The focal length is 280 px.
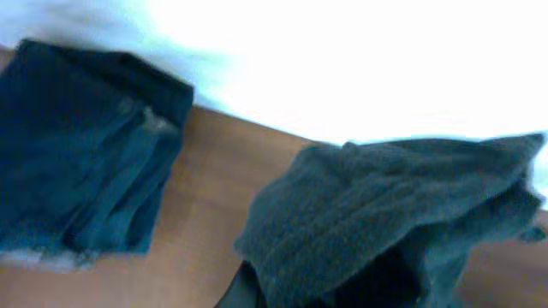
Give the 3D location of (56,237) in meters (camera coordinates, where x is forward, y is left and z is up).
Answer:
(0.299, 0.238, -0.090)

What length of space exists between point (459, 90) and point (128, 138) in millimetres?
401

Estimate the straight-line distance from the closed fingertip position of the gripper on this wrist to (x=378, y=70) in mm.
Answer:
286

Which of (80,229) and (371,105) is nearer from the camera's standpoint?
(80,229)

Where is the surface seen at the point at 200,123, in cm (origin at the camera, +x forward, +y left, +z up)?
(47.0, 12.6, 5.3)

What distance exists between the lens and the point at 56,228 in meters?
0.302

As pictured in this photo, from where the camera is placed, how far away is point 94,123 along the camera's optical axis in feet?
1.178

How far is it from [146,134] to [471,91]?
0.390m

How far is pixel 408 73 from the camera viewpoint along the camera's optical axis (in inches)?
12.25

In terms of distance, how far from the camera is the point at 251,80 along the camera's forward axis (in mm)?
399

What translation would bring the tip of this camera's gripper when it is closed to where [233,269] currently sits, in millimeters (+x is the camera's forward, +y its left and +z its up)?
(281, 56, -123)

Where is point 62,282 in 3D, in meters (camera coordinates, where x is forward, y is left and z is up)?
(0.348, 0.268, -0.162)

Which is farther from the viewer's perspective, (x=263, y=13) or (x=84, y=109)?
(x=84, y=109)

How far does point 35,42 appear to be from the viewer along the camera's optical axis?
0.390m

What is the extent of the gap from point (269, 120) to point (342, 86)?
0.505 feet

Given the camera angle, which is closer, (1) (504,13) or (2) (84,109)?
(1) (504,13)

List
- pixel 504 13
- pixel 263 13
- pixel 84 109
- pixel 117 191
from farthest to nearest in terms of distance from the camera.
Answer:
1. pixel 84 109
2. pixel 117 191
3. pixel 263 13
4. pixel 504 13

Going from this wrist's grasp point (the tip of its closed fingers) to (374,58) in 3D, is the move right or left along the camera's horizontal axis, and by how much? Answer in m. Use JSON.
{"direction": "right", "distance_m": 0.111}

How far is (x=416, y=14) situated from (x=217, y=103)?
0.321 meters

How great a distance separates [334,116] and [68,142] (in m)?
0.362

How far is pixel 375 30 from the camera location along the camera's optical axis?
0.911 feet

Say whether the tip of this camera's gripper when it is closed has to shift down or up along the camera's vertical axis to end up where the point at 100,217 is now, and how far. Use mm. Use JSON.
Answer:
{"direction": "down", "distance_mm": 38}

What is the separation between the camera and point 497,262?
16.48 inches

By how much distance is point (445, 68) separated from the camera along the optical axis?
0.957 ft

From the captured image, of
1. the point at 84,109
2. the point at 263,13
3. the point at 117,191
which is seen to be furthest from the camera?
the point at 84,109

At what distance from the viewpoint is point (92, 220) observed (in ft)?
1.024

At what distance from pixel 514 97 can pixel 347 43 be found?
0.192m
